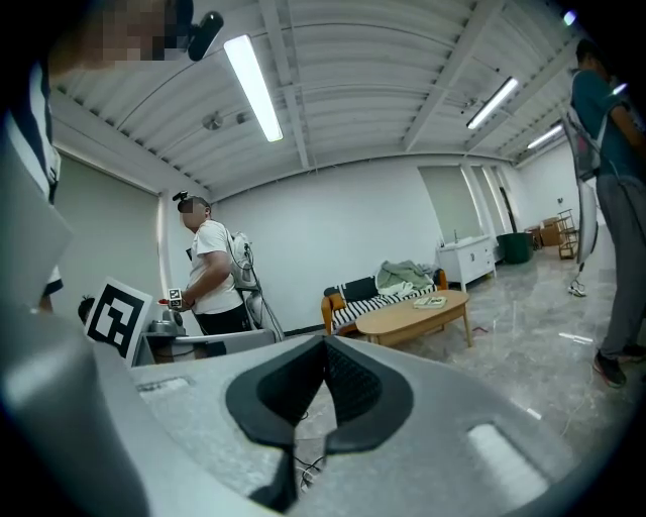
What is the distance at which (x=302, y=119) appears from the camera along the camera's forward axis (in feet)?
5.094

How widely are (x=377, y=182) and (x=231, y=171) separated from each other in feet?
8.105

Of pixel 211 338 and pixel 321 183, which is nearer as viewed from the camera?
pixel 211 338

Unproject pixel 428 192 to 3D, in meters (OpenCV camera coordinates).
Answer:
(2.028, -1.312, 2.499)

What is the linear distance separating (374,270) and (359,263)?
0.269m

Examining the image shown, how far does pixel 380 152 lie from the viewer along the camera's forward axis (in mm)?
2339

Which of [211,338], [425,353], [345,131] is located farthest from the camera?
[345,131]

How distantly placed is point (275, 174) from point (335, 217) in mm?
1274

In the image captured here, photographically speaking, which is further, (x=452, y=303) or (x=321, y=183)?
(x=321, y=183)

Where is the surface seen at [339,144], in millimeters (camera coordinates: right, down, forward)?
(266, -1902, 2186)

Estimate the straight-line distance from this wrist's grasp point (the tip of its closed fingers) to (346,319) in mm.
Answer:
1705

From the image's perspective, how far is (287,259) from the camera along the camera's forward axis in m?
2.394

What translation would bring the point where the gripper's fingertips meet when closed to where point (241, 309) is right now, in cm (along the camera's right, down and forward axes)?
(-47.4, 23.8, 71.6)

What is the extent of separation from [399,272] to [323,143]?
2262 mm

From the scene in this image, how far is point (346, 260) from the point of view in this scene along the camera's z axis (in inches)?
93.59

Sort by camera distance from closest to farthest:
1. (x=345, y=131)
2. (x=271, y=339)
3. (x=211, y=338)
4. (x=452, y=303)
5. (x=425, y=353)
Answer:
(x=211, y=338) → (x=271, y=339) → (x=452, y=303) → (x=425, y=353) → (x=345, y=131)

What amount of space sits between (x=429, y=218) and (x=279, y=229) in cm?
264.8

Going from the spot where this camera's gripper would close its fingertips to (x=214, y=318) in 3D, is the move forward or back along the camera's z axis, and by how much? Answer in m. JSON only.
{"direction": "forward", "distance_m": 0.601}

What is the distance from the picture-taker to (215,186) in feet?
7.524

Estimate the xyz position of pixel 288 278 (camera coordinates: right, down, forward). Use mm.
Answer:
(-556, 285, 2378)

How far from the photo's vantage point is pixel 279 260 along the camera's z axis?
239.7cm

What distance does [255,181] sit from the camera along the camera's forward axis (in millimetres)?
2352

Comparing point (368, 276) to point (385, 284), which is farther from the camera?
point (368, 276)

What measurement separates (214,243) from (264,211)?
1948 millimetres

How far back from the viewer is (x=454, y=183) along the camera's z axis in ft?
8.356

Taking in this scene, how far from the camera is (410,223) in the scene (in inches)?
94.75

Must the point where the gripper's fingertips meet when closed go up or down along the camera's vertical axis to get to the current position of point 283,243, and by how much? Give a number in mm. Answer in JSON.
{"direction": "up", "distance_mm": 313}
